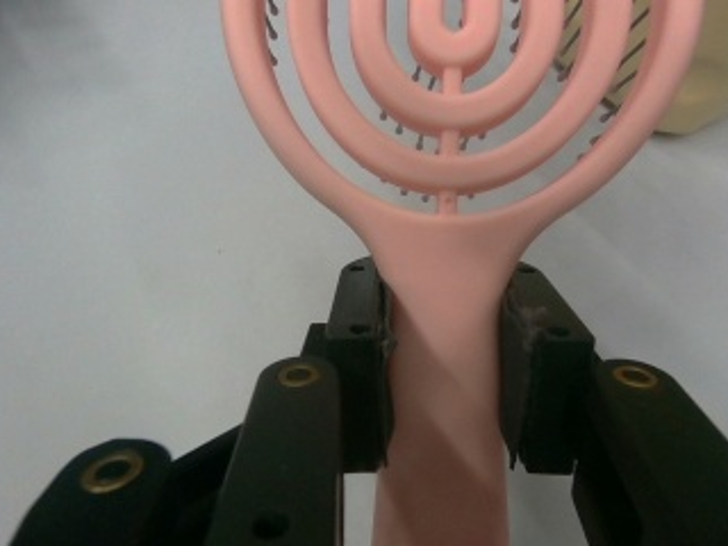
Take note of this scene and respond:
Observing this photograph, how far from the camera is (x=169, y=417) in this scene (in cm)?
16.7

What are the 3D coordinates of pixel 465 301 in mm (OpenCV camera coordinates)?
(15, 4, 72)

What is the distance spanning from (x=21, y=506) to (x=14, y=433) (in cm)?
2.4

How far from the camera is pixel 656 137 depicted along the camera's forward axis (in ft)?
0.650

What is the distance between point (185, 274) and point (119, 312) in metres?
0.027

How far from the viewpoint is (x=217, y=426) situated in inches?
6.49

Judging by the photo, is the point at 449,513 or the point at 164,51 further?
the point at 164,51

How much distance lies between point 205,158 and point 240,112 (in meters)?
0.027

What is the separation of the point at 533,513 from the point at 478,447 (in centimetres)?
9.0

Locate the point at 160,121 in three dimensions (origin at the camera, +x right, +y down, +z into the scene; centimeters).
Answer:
(-9.0, -6.8, 22.4)

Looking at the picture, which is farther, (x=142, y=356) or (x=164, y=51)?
(x=164, y=51)

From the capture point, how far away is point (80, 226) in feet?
0.668

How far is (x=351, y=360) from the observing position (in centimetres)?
6.4

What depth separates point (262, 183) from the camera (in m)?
0.205

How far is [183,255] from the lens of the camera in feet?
0.635

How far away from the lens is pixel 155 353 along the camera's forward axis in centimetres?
17.8

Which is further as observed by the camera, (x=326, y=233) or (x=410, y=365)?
(x=326, y=233)
